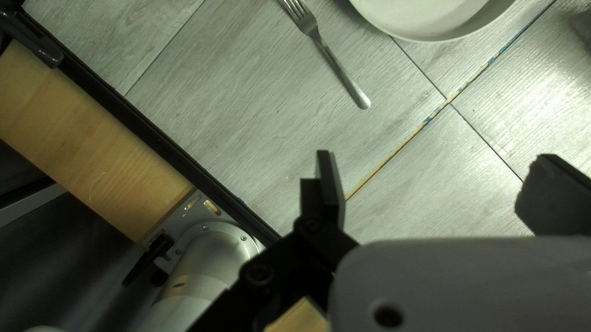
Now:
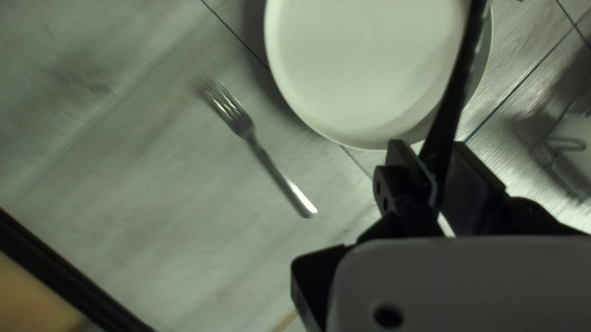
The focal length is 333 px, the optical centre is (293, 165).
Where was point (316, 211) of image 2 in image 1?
[370, 103]
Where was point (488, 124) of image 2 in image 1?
[543, 17]
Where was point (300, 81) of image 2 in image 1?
out of view
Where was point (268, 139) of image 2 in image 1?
[330, 36]
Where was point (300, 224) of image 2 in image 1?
[358, 114]
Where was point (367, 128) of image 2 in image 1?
[421, 23]
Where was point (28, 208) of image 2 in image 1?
[141, 96]
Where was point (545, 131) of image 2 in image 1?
out of view
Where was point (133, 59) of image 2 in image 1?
out of view
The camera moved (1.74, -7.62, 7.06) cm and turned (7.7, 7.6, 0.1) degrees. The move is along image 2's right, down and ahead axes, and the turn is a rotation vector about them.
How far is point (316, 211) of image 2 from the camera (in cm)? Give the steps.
Same point in image 1: (370, 103)
Lens distortion: small
With the camera's turn undone = (370, 103) rotated by (-7.7, -7.6, -0.1) degrees = (324, 149)
Parallax in y = 149 - 211 = -62 px
Pixels from centre = 149 - 165 = -16 px
Depth = (focal length * move down - pixels from centre * move ahead) / parallax = (333 * (-7.62) - (-16) * 7.06) / (-62) = (-2537.46 - (-112.96)) / (-62) = -2424.5 / (-62) = 39.1 cm
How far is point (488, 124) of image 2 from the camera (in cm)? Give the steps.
Same point in image 1: (543, 17)
Lens distortion: small
With the camera's turn undone = (543, 17) rotated by (-7.7, -7.6, -0.1) degrees = (470, 77)
Parallax in y = 77 - 124 = -47 px
Pixels from centre = 77 - 165 = -88 px
Depth = (focal length * move down - pixels from centre * move ahead) / parallax = (333 * (-7.62) - (-88) * 7.06) / (-47) = (-2537.46 - (-621.28)) / (-47) = -1916.18 / (-47) = 40.8 cm
